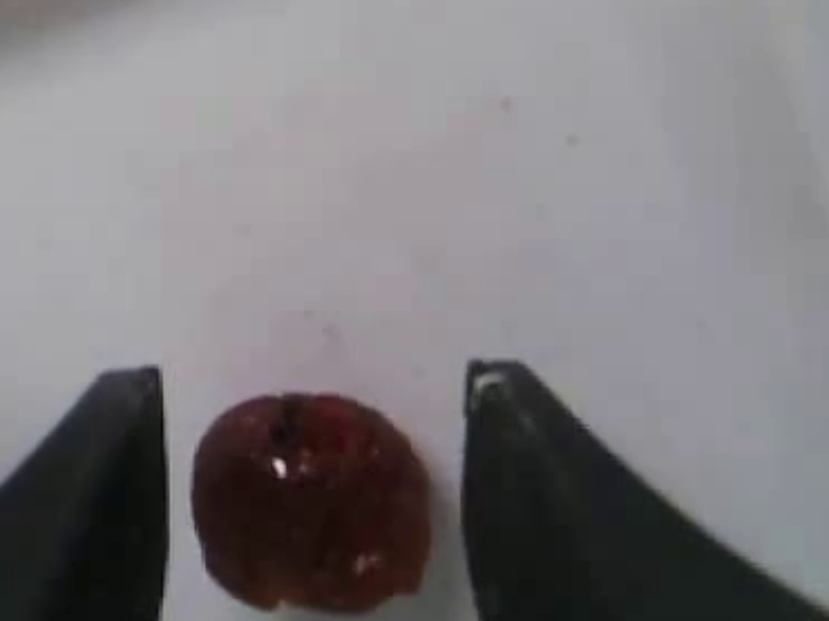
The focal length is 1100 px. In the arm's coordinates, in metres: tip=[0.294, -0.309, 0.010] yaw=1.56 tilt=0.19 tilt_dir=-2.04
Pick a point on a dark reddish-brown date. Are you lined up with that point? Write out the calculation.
Dark reddish-brown date: at (311, 499)
Going straight down, the gripper lands at: (330, 396)
Error right in the image ≈ -0.001 m
Error up in the image ≈ -0.009 m
Image right, in the arm's axes = (cos(yaw), sin(yaw)) = (cos(1.56), sin(1.56)) = (0.011, 1.000)
Image up, in the arm's axes = (-sin(yaw), cos(yaw)) = (-1.000, 0.011)
Move = error right × image right + error up × image up = -0.001 × (0.011, 1.000) + (-0.009) × (-1.000, 0.011) = (0.009, -0.001) m
Target = tip + move = (0.294, -0.309) + (0.009, -0.001) = (0.303, -0.310) m
Distance to move = √(0.009² + (-0.001)²) = 0.009 m
Lined up (within 0.02 m)? 0.009 < 0.02, so yes
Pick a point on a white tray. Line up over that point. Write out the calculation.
White tray: at (483, 70)
Going straight down, the gripper lands at: (330, 396)
Error right in the image ≈ 0.017 m
Error up in the image ≈ 0.038 m
Image right, in the arm's axes = (cos(yaw), sin(yaw)) = (cos(1.56), sin(1.56)) = (0.011, 1.000)
Image up, in the arm's axes = (-sin(yaw), cos(yaw)) = (-1.000, 0.011)
Move = error right × image right + error up × image up = 0.017 × (0.011, 1.000) + 0.038 × (-1.000, 0.011) = (-0.038, 0.017) m
Target = tip + move = (0.294, -0.309) + (-0.038, 0.017) = (0.256, -0.292) m
Distance to move = √((-0.038)² + 0.017²) = 0.042 m
Lined up already (within 0.02 m)? 0.042 ≥ 0.02, so no
